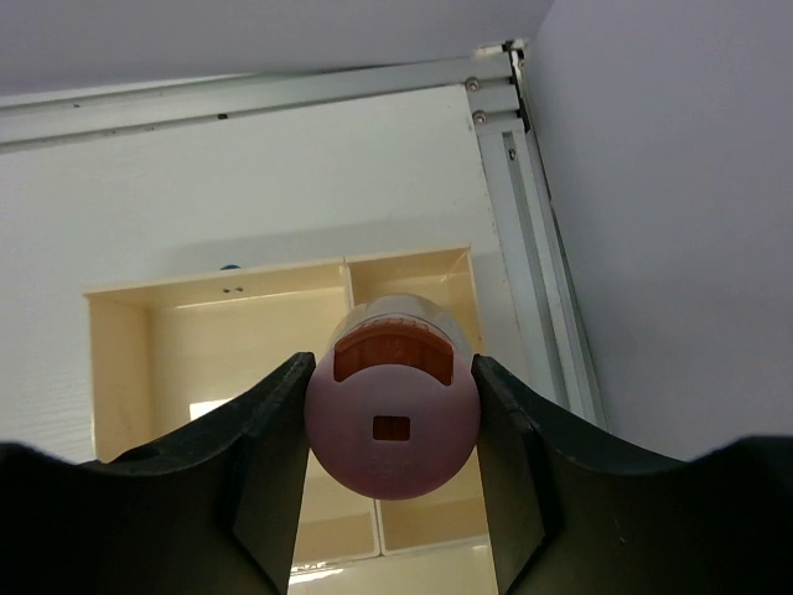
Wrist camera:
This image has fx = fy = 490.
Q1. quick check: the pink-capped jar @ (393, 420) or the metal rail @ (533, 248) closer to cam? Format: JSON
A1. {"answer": "pink-capped jar"}

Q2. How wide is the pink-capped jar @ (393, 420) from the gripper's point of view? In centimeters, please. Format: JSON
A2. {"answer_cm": 4.3}

